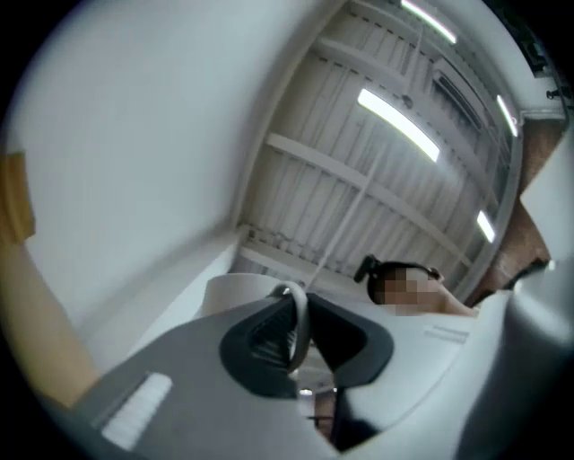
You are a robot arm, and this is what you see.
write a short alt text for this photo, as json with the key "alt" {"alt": "tilted fisheye view of a black gripper, a person with a blurred face and a ribbed ceiling with bright lights"}
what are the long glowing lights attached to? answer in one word ceiling
Can you tell how far the ribbed ceiling near (395, 136) is from the camera (cm)? 147
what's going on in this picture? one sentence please a tilted wide-angle camera looks past a black gripper in a room with white walls and a ribbed ceiling, with a person whose face is pixelated over on the right.
